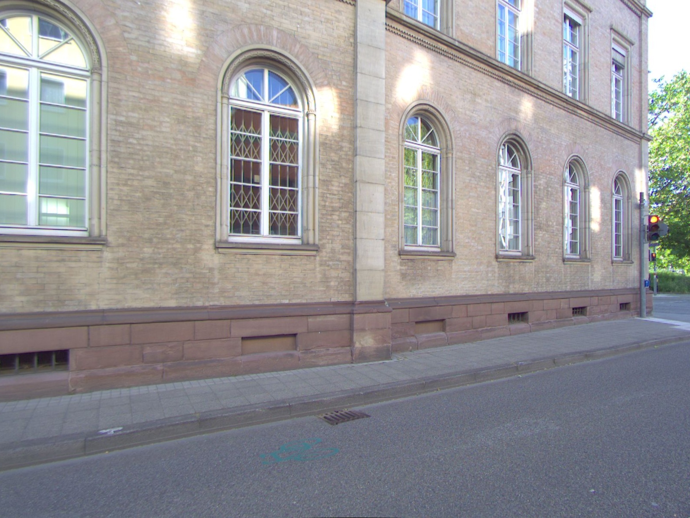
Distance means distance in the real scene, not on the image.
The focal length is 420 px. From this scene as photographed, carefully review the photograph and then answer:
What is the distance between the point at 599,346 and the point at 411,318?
154 inches

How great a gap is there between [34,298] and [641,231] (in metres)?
16.2

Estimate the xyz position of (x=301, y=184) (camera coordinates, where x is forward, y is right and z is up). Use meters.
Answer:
(6.67, -0.68, 1.12)

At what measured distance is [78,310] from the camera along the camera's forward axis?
5.31 meters

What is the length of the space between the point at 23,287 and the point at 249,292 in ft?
8.63

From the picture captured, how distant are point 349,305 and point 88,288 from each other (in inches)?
141

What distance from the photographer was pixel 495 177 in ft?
32.1

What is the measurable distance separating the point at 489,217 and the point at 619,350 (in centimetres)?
367

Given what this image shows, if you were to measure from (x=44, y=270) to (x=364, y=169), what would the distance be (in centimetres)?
456

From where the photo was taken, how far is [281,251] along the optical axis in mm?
6435

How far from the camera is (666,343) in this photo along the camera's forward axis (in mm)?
9029

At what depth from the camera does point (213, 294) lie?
5.98 m

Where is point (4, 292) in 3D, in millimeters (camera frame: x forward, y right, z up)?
(4956, -3881, -360)

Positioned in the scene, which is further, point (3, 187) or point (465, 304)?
point (465, 304)

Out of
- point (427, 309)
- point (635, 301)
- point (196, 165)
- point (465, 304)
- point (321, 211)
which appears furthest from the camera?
point (635, 301)

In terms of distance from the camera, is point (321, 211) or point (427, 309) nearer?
point (321, 211)

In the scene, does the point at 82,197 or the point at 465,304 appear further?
the point at 465,304

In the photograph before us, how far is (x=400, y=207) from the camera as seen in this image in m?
8.27

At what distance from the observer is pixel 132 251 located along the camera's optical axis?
5.54 m

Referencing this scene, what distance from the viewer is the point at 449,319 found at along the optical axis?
8553mm

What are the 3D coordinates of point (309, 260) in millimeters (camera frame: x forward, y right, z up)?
(6656, -548, -14)

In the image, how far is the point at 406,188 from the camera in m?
8.50

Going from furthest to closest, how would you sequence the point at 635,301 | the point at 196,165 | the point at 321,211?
the point at 635,301, the point at 321,211, the point at 196,165
